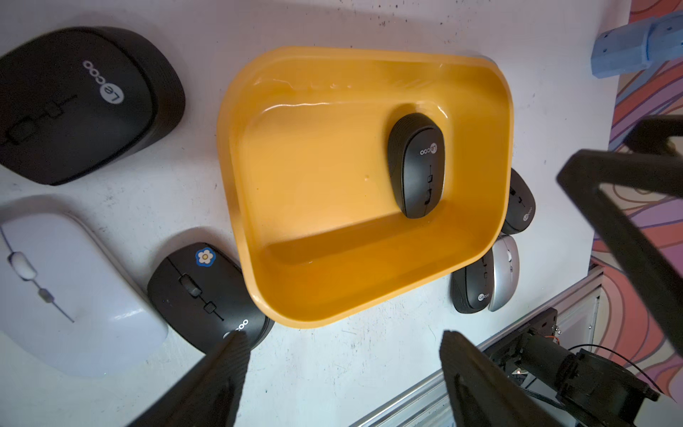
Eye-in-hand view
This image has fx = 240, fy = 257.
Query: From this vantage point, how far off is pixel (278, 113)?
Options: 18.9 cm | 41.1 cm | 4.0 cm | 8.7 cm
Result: 18.9 cm
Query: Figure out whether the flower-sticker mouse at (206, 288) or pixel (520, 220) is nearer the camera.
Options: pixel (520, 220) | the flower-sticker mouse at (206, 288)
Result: the flower-sticker mouse at (206, 288)
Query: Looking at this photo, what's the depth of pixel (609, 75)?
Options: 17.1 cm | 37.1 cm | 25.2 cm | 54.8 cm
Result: 37.1 cm
